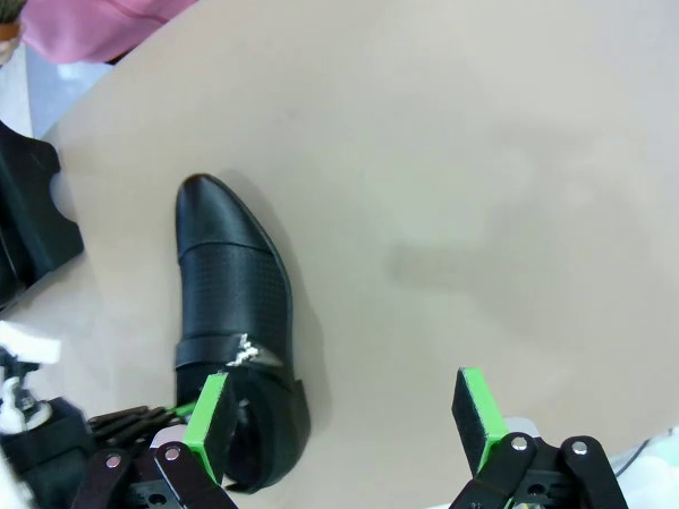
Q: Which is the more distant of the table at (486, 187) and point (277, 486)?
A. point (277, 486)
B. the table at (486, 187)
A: A. point (277, 486)
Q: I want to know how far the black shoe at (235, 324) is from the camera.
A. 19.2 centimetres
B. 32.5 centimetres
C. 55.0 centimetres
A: B. 32.5 centimetres
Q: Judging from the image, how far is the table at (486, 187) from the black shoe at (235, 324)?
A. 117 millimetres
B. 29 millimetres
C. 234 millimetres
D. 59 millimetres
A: C. 234 millimetres
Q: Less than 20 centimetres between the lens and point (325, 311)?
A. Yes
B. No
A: B. No
